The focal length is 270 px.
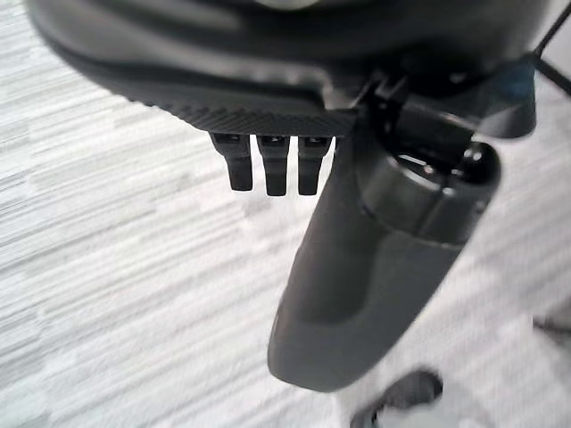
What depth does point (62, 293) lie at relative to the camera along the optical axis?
1.844 feet

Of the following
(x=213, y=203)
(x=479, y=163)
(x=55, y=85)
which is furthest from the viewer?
(x=55, y=85)

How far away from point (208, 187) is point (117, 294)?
30.2 centimetres

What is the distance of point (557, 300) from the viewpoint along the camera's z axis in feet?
1.807

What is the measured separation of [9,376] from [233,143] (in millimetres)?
721

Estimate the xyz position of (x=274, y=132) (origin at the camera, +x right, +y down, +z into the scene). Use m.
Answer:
(-0.006, -0.023, 0.069)

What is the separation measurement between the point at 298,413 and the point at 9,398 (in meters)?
0.532

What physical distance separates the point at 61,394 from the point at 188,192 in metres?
0.457

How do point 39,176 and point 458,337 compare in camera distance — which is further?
point 39,176

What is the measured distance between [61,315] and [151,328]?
0.626ft

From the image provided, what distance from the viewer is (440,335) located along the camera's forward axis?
0.525 metres

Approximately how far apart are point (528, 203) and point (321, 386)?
79.3 centimetres

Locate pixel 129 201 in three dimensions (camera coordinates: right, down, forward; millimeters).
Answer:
(-408, -54, 655)

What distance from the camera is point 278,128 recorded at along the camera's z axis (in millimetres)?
67

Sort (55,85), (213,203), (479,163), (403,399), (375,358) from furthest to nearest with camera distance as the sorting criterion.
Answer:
(55,85) > (213,203) > (403,399) > (375,358) > (479,163)

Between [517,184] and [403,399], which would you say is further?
[517,184]

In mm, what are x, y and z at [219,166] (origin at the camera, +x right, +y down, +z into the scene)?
(-205, -147, 698)

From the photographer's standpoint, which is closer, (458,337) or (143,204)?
(458,337)

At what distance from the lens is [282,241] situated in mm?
608

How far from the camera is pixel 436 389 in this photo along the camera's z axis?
0.484m

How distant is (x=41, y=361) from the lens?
0.507 m

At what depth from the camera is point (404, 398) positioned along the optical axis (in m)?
0.478

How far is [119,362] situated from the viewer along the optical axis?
19.97 inches
